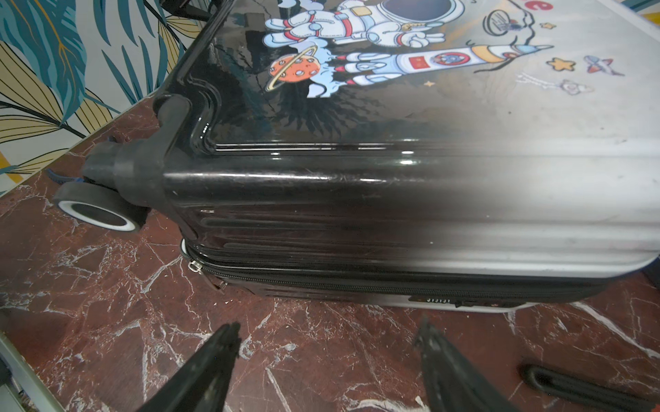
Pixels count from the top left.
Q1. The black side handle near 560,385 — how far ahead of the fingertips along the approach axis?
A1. 0.075 metres

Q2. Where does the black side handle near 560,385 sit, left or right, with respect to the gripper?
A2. right

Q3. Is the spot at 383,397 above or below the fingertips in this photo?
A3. below

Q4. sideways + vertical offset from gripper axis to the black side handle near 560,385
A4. 0.243 metres to the right, then 0.177 metres down

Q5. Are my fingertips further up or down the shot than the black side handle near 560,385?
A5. up

